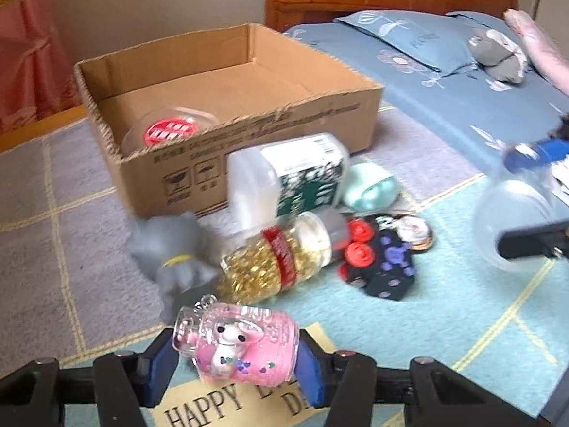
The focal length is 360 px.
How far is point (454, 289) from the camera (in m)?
0.248
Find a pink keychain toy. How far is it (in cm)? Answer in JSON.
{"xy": [241, 344], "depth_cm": 13.5}
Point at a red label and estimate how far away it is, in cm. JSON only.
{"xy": [273, 234], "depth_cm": 22.7}
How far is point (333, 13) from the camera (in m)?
1.011
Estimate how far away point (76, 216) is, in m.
0.299
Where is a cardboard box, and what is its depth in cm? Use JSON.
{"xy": [268, 87], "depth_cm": 41.8}
